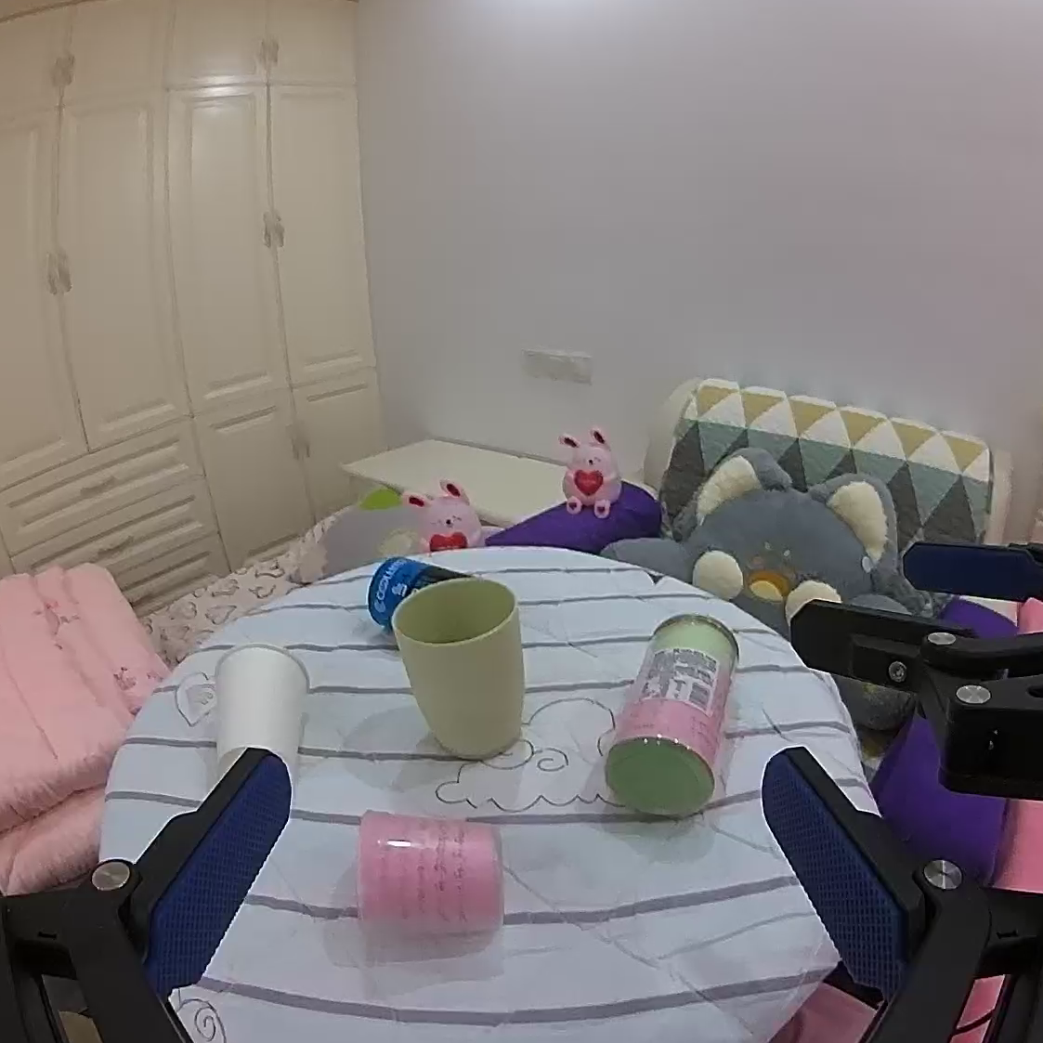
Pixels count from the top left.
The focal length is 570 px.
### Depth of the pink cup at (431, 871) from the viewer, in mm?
Estimated at 237 mm.

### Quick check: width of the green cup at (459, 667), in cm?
About 7.1 cm, judging by the image.

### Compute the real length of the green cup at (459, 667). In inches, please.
It comes to about 4.7 in.

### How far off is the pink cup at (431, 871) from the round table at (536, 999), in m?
That's roughly 0.082 m.

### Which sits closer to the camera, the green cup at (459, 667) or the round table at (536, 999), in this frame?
The round table is closer to the camera.

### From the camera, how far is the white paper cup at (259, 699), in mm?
Roughly 344 mm from the viewpoint.

